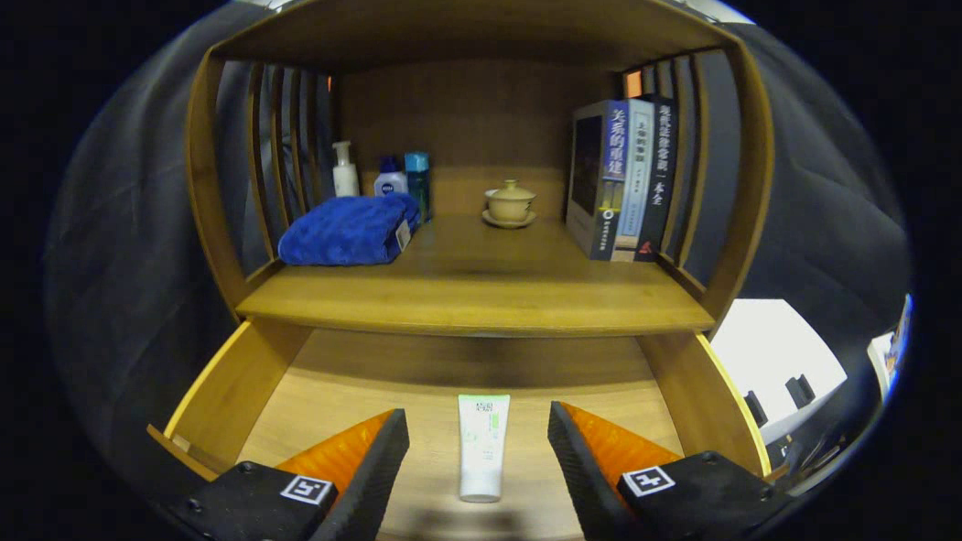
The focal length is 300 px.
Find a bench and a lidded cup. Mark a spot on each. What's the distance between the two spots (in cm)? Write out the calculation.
Bench: pixel (468, 296), depth: about 30.5 cm
Lidded cup: pixel (510, 200), depth: about 45.5 cm
Offset in the image plane: about 18.4 cm
Depth offset = 45.5 - 30.5 = 15.0 cm
Distance = sqrt(offset in the image plane^2 + depth offset^2) = sqrt(18.4^2 + 15.0^2) = 23.7 cm
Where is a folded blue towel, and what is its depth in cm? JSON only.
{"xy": [349, 231], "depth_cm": 34.5}
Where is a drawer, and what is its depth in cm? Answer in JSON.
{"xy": [234, 387], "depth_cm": 24.4}
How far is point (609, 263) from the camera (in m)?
0.376
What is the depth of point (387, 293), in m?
0.310
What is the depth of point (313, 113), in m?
0.354
